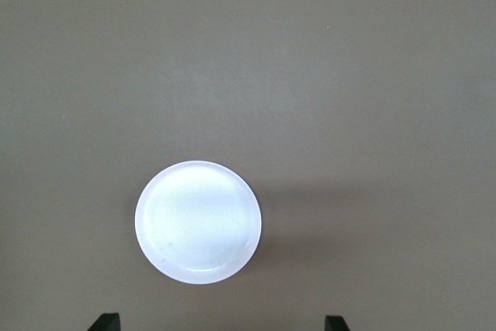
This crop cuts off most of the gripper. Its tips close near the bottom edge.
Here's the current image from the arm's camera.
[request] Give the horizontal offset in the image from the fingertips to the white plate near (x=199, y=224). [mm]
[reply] That's 60 millimeters to the left.
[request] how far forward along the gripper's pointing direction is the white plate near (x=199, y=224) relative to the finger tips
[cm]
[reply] Around 36 centimeters to go.
